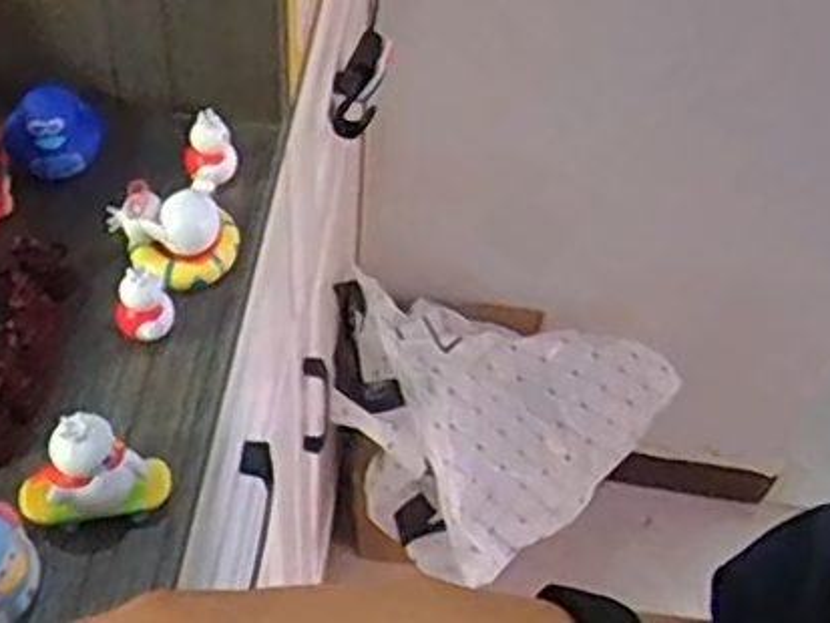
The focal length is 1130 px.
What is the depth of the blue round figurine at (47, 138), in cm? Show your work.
Edge pixels: (16, 105), (93, 162)
True size ≈ 4.5 cm
Size in the image = √((93 − 16)² + (162 − 105)²) = 96 px
Depth = focal length × true size / size in the image = 1130 × 4.5 / 96 = 53.0 cm
